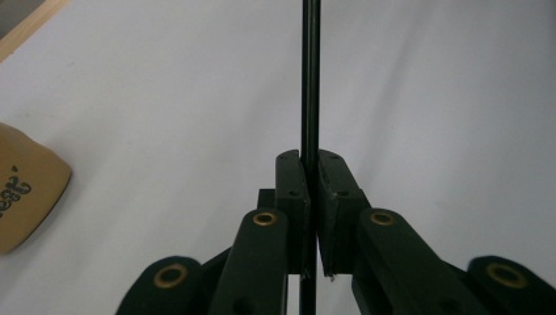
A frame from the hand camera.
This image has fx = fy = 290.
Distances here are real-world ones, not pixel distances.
Question: How far is point column 337, row 302 located from point column 123, row 264?
Answer: 12.8 cm

Question: How far is the holder @ column 26, row 190 located from point column 68, row 214?
Answer: 2.9 cm

Question: How far is point column 22, row 179 located from point column 81, row 40?
Answer: 18.4 cm

Question: How far is point column 46, row 70 located from point column 439, row 205?
Answer: 36.1 cm

Question: Are the camera and the holder @ column 26, row 190 less than 43 cm apart? True or false?
Answer: True

Question: Give me the depth of point column 68, row 214.
Answer: 19.8 cm

